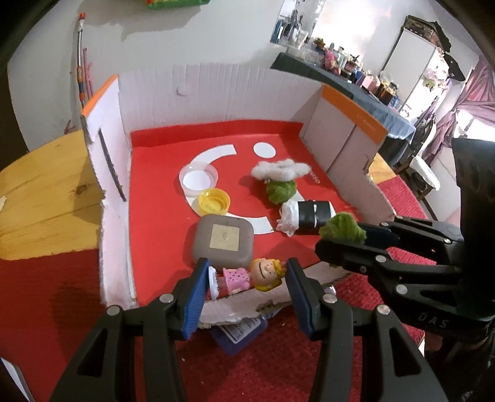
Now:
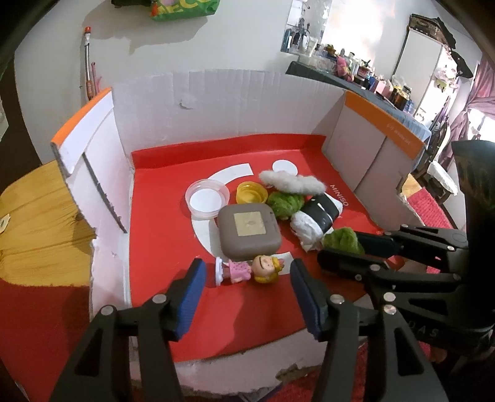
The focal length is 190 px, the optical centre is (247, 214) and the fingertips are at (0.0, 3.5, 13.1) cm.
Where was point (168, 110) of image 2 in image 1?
[166, 97]
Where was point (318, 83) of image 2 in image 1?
[298, 77]
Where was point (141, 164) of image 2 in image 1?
[138, 142]
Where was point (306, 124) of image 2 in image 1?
[286, 112]
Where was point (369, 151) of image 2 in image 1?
[341, 137]
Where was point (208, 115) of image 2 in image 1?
[200, 101]
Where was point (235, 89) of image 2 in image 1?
[225, 81]
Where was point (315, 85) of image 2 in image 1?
[295, 79]
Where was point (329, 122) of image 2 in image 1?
[306, 111]
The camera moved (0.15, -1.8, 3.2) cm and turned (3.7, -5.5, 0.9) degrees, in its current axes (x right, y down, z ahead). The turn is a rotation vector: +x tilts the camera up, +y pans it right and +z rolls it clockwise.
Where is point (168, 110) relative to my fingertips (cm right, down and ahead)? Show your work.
In image 1: (166, 97)
Lens distortion: too large to triangulate
Depth ~ 15.9 cm
Right of the camera ~ -8.0 cm
Down from the camera ~ -10.5 cm
From the fingertips = (right, down, depth) - fingertips = (-8.0, -10.5, 15.9) - (0.0, 3.5, 13.1) = (-8.0, -14.0, 2.8) cm
If I closed now, would that point be between the fingertips? no
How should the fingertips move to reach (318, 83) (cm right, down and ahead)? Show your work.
In image 1: (298, 77)
Lens distortion: too large to triangulate
Depth ~ 17.7 cm
Right of the camera ~ 8.5 cm
Down from the camera ~ -15.8 cm
From the fingertips = (right, down, depth) - fingertips = (8.5, -15.8, 17.7) - (0.0, 3.5, 13.1) = (8.5, -19.3, 4.6) cm
If I closed now, would that point be between the fingertips? no
